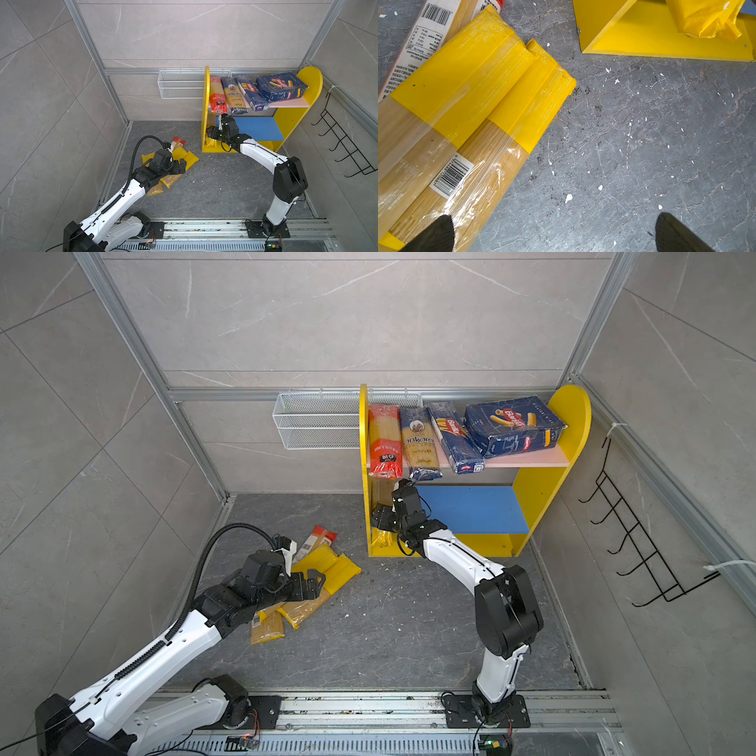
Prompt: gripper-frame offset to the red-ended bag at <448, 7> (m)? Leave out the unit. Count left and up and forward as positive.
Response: [+0.129, +0.078, +0.222]

